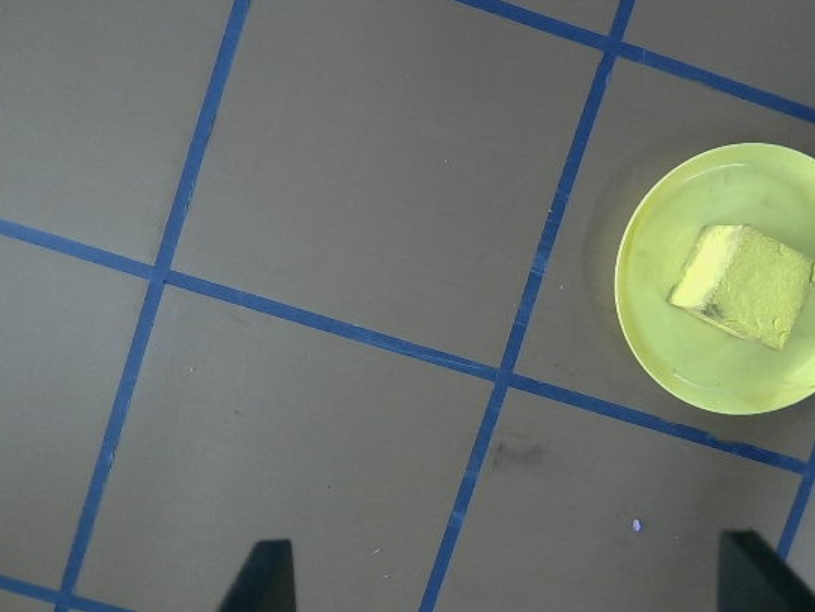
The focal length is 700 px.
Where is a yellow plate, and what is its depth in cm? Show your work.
Pixel: (770, 187)
Endpoints: (746, 143), (746, 414)
Span in the image = 414 - 143 = 271 px
Actual span ≈ 18.7 cm
Depth = focal length · actual span / span in the image = 700 · 18.7 / 271 = 48.3 cm
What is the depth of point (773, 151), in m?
0.47
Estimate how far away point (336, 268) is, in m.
0.47
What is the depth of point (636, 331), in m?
0.48
